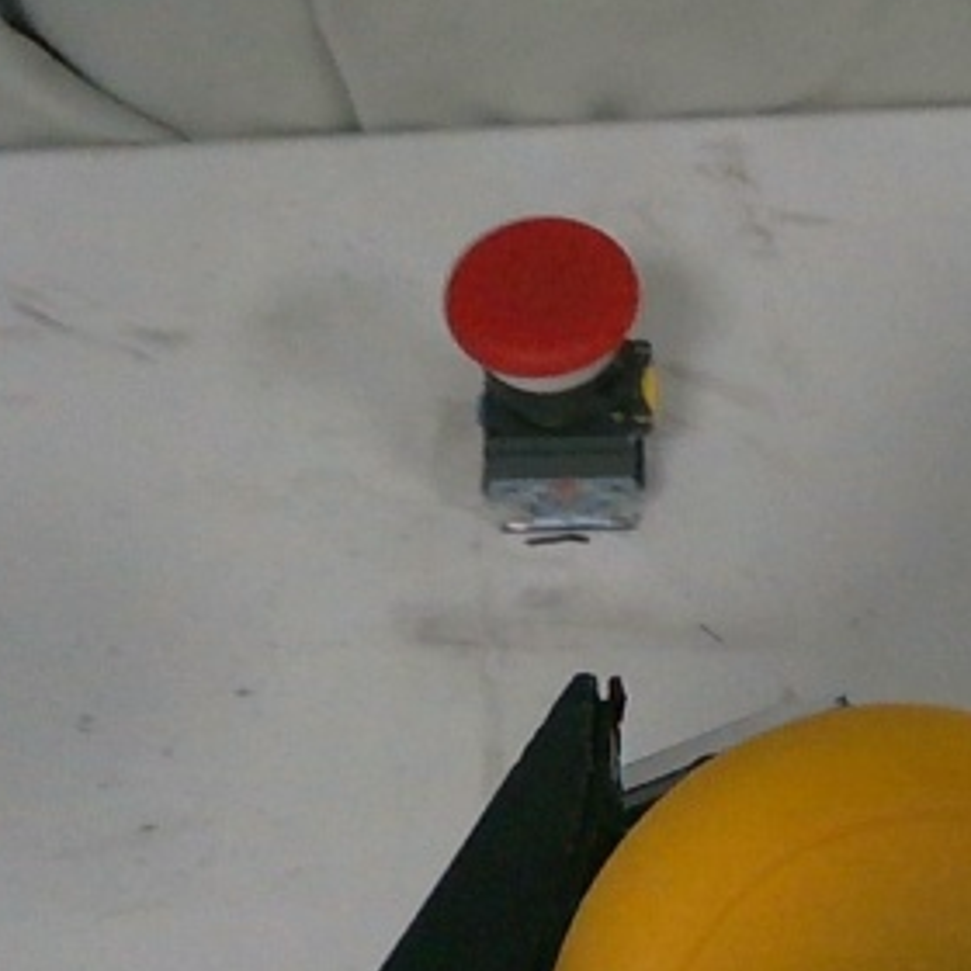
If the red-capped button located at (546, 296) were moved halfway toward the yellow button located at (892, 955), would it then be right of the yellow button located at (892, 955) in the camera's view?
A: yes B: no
B
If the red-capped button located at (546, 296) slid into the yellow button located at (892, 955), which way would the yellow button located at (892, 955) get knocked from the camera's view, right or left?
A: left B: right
B
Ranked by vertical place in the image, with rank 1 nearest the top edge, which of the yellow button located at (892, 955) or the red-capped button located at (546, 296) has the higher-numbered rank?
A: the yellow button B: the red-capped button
A
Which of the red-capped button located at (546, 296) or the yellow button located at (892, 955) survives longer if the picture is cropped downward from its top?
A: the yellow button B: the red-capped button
A
